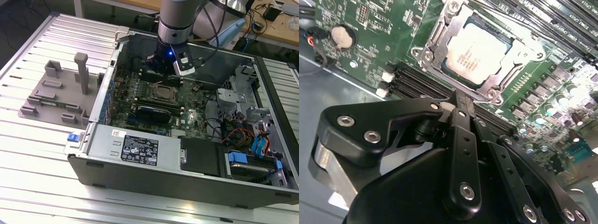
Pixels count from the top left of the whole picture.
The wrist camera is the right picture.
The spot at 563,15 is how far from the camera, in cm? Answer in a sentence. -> The distance between the camera and the spot at 563,15 comes out to 13.8 cm.
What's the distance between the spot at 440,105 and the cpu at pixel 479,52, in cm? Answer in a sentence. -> Between the spot at 440,105 and the cpu at pixel 479,52, the distance is 6.2 cm.
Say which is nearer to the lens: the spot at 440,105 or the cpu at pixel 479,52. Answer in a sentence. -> Of the spot at 440,105 and the cpu at pixel 479,52, the shallower in depth is the spot at 440,105.
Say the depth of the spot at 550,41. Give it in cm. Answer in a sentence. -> The spot at 550,41 lies at roughly 15.0 cm from the camera.
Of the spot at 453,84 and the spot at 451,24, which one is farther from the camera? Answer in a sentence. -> Of the spot at 451,24 and the spot at 453,84, the more distant from the viewpoint is the spot at 453,84.
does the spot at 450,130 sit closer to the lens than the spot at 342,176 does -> no
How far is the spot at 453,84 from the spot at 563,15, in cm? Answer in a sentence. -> The actual distance between the spot at 453,84 and the spot at 563,15 is close to 10.5 cm.
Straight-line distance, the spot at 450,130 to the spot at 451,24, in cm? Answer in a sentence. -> The 3D distance between the spot at 450,130 and the spot at 451,24 comes to 9.3 cm.
